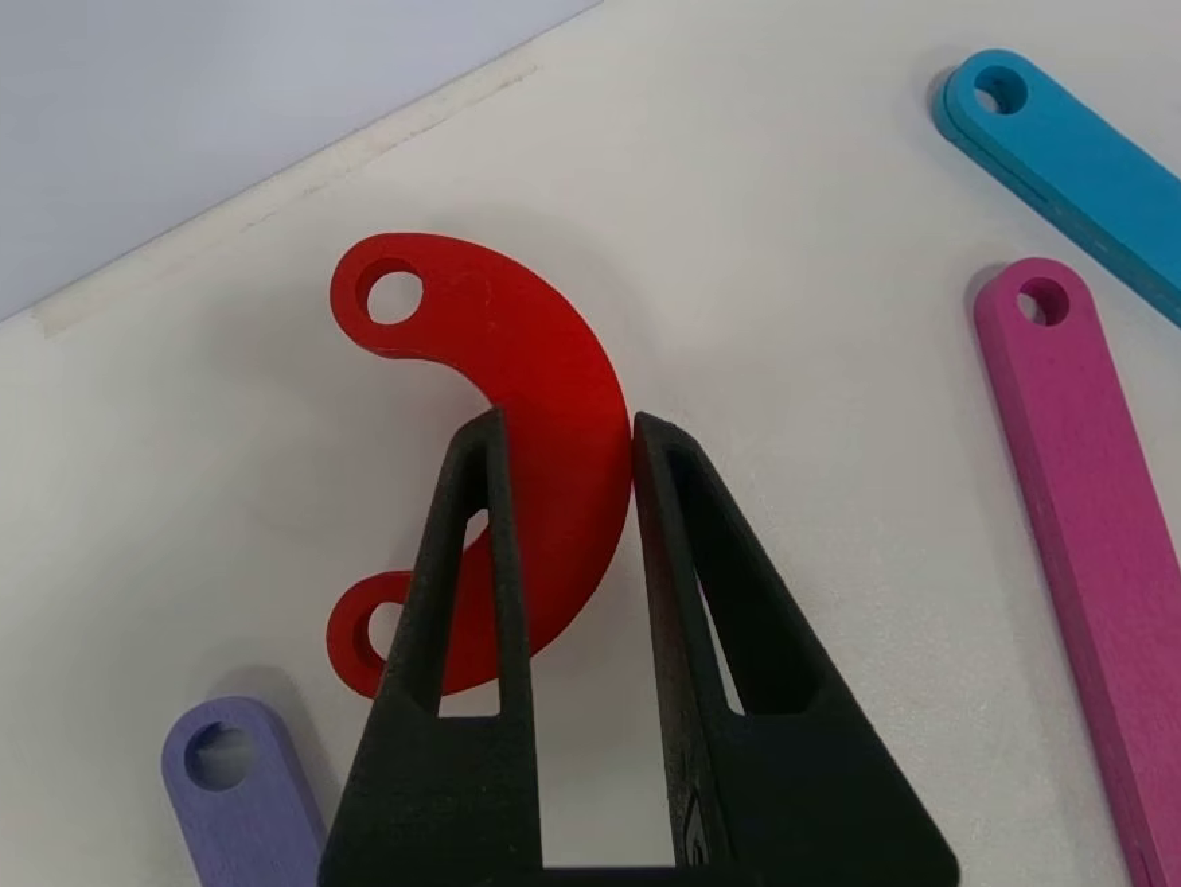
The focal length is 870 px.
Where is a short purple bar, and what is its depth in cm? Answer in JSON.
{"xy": [248, 823], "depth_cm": 12.9}
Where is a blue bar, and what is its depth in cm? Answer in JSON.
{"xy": [1149, 229], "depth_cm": 15.1}
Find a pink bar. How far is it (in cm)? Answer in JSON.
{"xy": [1117, 591], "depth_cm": 13.8}
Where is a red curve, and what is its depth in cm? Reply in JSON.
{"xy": [544, 443], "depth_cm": 12.7}
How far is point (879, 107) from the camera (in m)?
0.165
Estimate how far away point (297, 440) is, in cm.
14.9
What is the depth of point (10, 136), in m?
0.161
